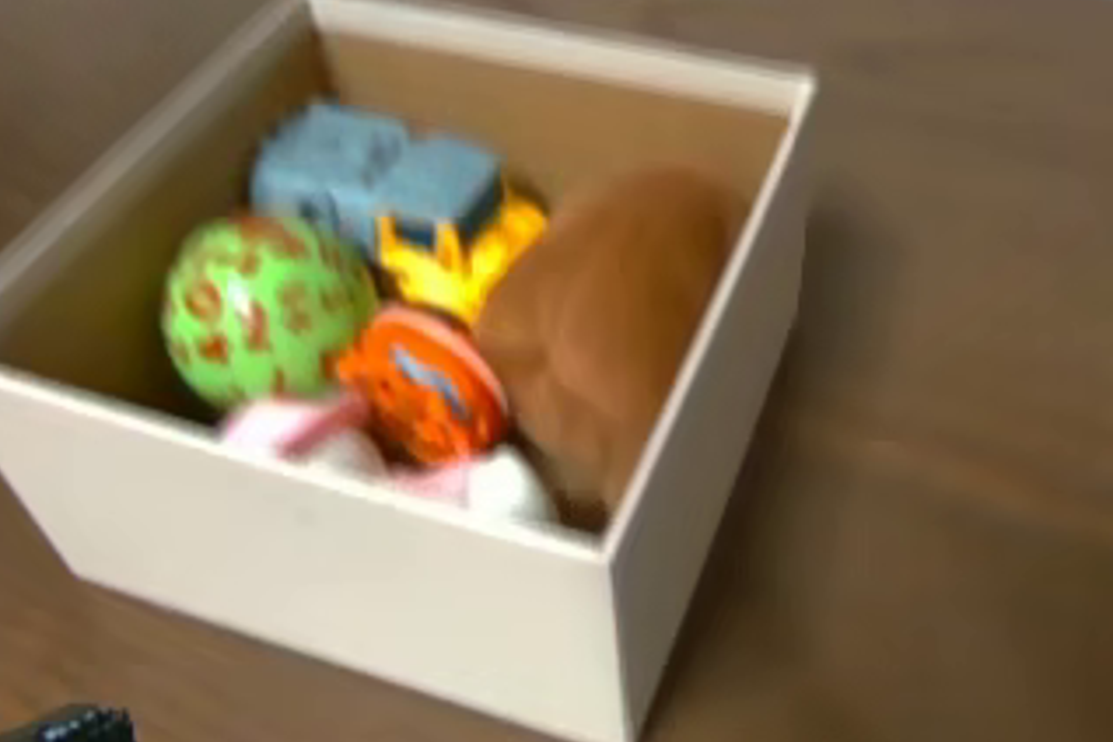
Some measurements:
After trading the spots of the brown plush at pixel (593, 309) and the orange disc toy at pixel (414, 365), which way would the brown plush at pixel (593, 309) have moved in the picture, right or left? Left
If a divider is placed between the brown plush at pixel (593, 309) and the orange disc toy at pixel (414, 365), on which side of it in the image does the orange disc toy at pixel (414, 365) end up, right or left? Left
